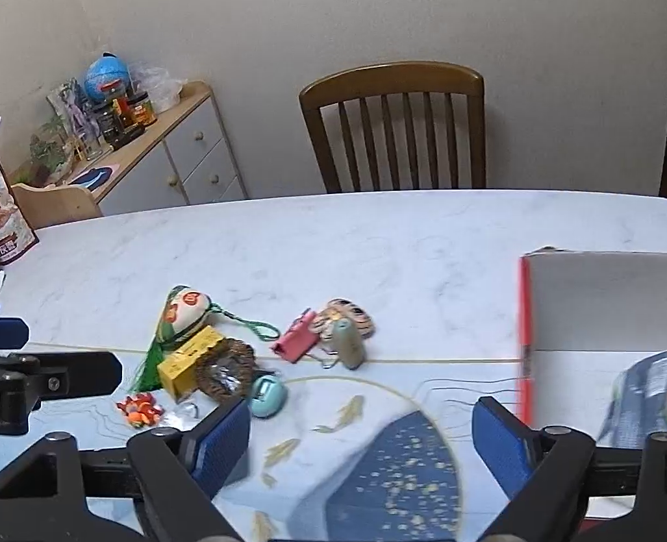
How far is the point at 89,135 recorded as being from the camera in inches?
44.22

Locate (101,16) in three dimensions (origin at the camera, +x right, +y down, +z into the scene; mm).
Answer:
(-700, -761, 1189)

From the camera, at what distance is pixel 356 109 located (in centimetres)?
118.9

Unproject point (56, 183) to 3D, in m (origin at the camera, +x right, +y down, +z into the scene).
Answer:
(-0.644, -0.207, 0.984)

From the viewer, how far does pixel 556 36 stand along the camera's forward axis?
3.349 ft

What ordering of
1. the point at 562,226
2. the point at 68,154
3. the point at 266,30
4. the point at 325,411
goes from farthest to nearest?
the point at 266,30 > the point at 68,154 > the point at 562,226 > the point at 325,411

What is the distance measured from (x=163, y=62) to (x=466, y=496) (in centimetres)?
136.6

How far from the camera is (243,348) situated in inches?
17.67

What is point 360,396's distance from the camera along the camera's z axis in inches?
16.39

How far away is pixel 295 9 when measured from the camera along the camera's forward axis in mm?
1121

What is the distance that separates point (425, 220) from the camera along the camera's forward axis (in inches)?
23.63

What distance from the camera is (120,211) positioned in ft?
3.055

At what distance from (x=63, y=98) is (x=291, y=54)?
63.0cm

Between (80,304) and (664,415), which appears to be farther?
(80,304)

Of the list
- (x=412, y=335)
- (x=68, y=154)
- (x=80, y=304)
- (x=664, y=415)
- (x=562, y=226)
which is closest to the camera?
(x=664, y=415)

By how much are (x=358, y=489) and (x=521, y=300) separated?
0.187 metres

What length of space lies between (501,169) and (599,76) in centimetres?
38.8

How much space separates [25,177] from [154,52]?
1.840 feet

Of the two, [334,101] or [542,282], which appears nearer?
[542,282]

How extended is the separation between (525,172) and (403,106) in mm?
407

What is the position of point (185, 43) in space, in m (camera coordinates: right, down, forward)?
(-0.423, -0.643, 1.222)

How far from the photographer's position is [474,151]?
1116 mm

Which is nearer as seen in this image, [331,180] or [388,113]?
[388,113]
